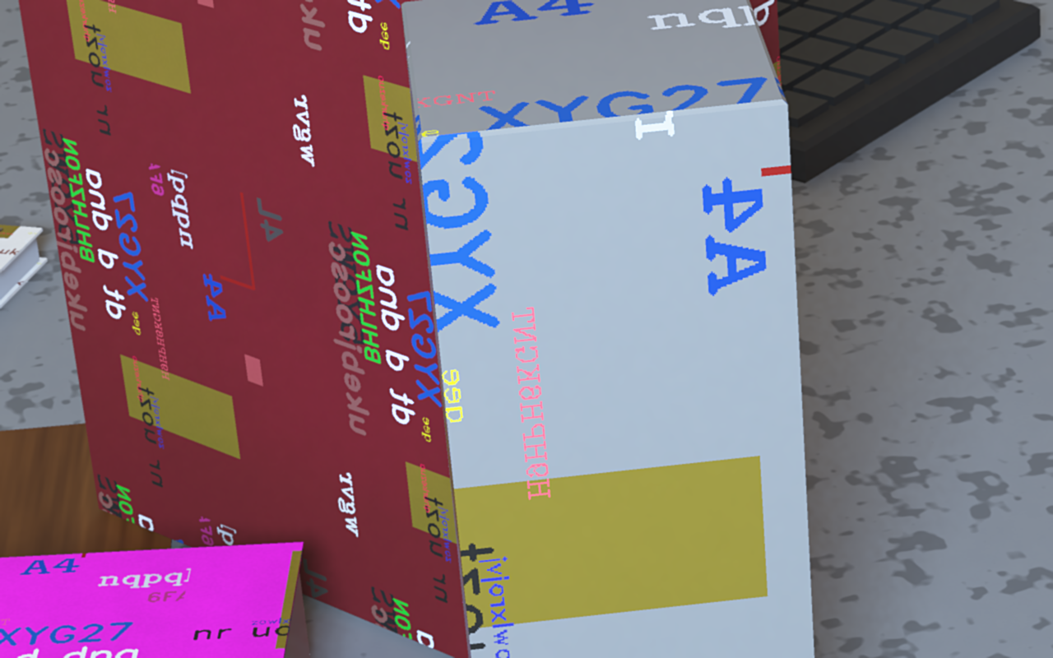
Question: distance camera the spot at (368, 230)
Give it in cm. Leave out the unit.
Answer: 79

Question: Need the closer of the spot at (974, 15) and the spot at (44, 20) to the camera.
Answer: spot at (44, 20)

Question: whether the spot at (804, 166) is farther from the viewer than the spot at (780, 223)
Answer: Yes.

Question: Please verify whether the lens is less than 50 centimeters from the spot at (57, 331).
Answer: No.

Question: Could you estimate how far the spot at (52, 489) is from the camera in cm? Leave out the unit.
Answer: 92

Question: dist the spot at (804, 166) to the spot at (780, 223) in cm? Leave out the unit.
Answer: 41

